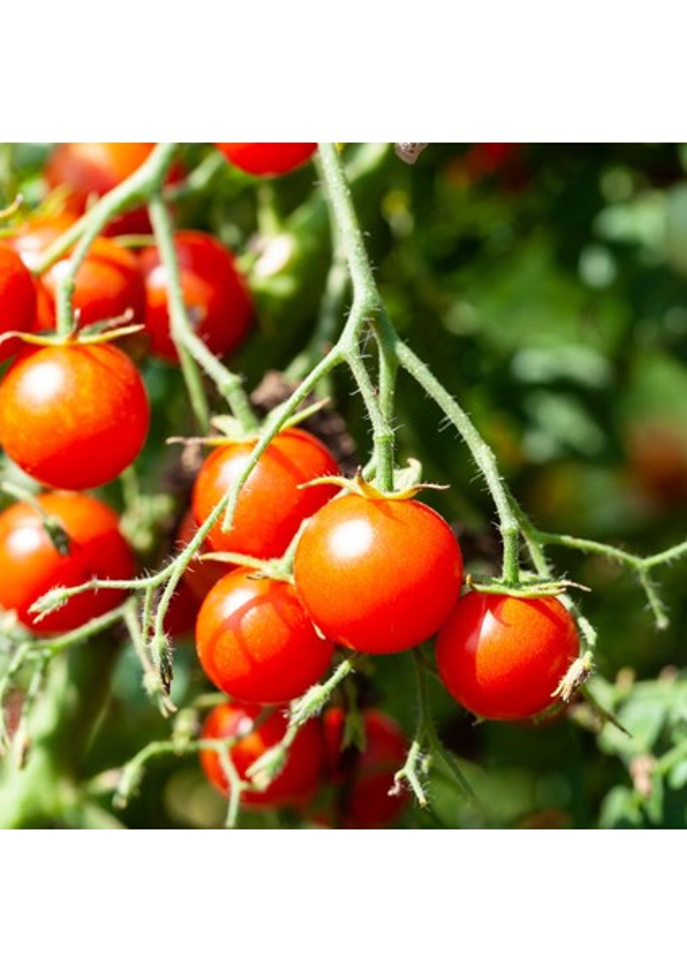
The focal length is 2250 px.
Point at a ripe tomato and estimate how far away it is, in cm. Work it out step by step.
Pixel: (378, 572)
Edge pixels: (295, 559), (459, 585)
Size in the image = sqrt((459 - 295)**2 + (585 - 559)**2) = 166 px
True size ~ 2.8 cm
Distance from the camera = focal length * true size / size in the image = 2250 * 2.8 / 166 = 38.0 cm
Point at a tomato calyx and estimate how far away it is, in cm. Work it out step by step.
Pixel: (373, 491)
Edge pixels: (298, 486), (448, 486)
Size in the image = 448 - 298 = 150 px
True size ~ 2.5 cm
Distance from the camera = focal length * true size / size in the image = 2250 * 2.5 / 150 = 37.5 cm
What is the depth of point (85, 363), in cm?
41.9
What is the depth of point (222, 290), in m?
0.506
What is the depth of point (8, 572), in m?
0.458
